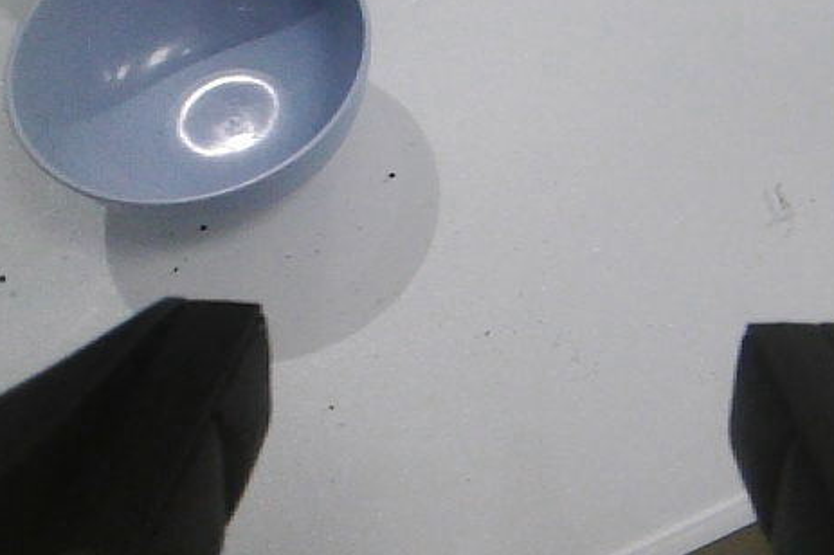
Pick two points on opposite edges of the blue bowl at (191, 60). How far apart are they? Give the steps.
True size ≈ 13.3 cm
Edge pixels: (10, 96), (367, 24)
Size in the image = √((367 - 10)² + (96 - 24)²) = 364 px
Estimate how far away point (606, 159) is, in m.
0.376
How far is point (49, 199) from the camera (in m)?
0.370
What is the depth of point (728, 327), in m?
0.341
